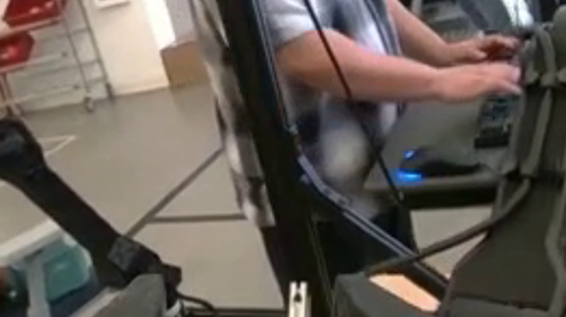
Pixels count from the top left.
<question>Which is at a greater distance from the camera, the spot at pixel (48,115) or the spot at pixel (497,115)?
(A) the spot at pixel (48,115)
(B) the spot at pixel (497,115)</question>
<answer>A</answer>
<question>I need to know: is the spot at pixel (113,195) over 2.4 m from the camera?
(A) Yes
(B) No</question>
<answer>A</answer>
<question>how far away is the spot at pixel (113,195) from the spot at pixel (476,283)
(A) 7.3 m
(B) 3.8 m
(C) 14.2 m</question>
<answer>B</answer>
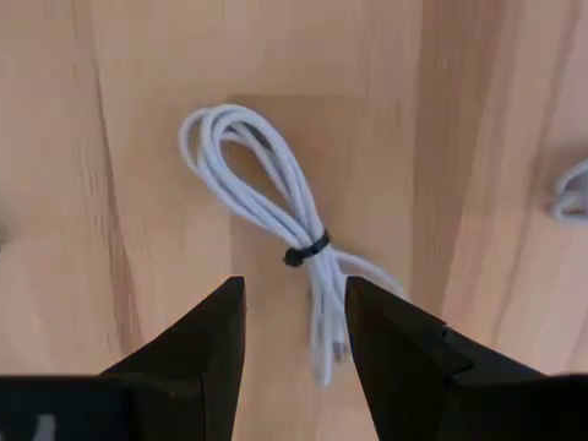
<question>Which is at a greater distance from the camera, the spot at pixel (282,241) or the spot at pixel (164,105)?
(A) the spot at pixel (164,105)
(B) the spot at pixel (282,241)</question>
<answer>B</answer>
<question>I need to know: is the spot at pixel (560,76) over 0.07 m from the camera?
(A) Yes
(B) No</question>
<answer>A</answer>
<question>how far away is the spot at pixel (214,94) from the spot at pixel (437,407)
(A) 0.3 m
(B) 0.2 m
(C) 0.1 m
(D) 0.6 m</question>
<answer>C</answer>
